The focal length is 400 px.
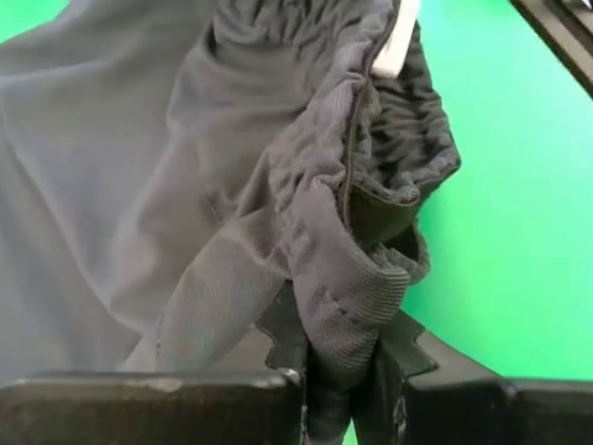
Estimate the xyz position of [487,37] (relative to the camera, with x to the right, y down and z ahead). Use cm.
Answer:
(8.9, -8.6, 19.1)

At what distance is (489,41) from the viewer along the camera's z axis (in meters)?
0.190

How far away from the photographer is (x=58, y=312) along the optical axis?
0.562 feet

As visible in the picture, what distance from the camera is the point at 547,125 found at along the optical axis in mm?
171

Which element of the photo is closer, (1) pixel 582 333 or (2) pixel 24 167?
(1) pixel 582 333

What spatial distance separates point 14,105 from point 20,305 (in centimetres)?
11.2

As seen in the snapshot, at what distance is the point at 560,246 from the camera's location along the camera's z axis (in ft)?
0.505

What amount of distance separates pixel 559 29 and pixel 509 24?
2.0 cm

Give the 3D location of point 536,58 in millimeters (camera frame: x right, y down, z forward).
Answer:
(106, -72, 181)

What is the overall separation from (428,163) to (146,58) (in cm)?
15.8

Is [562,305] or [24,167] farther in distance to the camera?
[24,167]

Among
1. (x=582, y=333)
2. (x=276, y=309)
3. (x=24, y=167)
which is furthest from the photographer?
(x=24, y=167)

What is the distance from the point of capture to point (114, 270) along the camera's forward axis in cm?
16.3

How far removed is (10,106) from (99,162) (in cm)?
7.7

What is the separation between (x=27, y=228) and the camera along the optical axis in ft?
0.625

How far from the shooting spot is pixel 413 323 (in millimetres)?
76

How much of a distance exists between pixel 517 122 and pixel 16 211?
0.241m

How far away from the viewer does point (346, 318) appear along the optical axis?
0.234 feet

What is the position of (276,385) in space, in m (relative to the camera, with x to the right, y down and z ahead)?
(-0.002, 0.014, 0.035)

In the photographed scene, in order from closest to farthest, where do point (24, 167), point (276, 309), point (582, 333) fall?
point (276, 309), point (582, 333), point (24, 167)

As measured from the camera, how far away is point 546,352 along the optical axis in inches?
5.62
